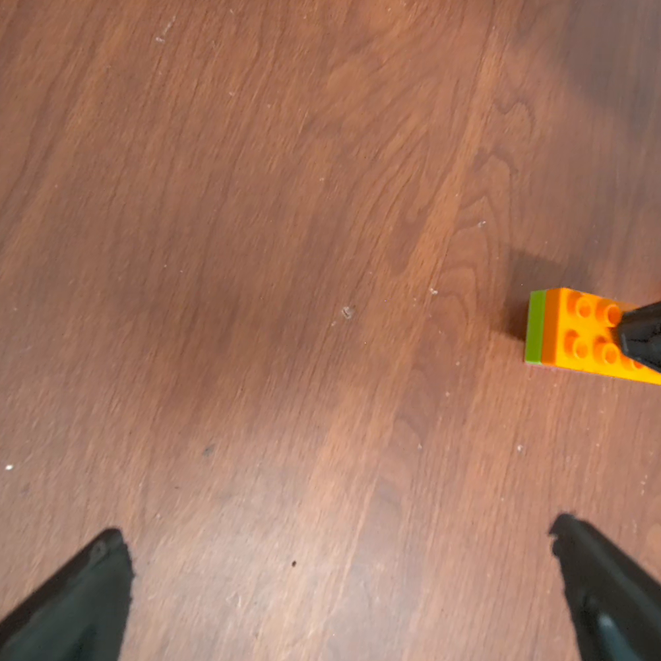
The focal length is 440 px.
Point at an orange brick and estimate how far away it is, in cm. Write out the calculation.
Pixel: (580, 317)
Opposite edges: (600, 373), (612, 301)
Apparent size = √((612 - 600)² + (373 - 301)²) = 73 px
Actual size ≈ 3.1 cm
Depth = focal length × actual size / apparent size = 440 × 3.1 / 73 = 18.7 cm
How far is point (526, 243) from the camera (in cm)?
23.4
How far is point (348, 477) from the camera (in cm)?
19.4
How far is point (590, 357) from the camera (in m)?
0.20
